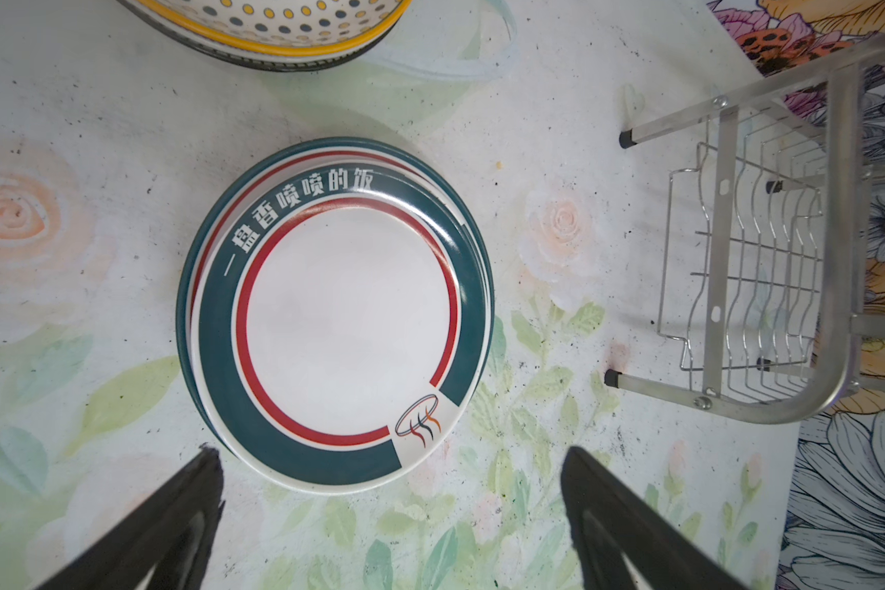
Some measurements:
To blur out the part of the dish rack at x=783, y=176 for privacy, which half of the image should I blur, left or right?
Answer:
right
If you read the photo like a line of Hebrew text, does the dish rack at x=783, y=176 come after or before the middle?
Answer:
before
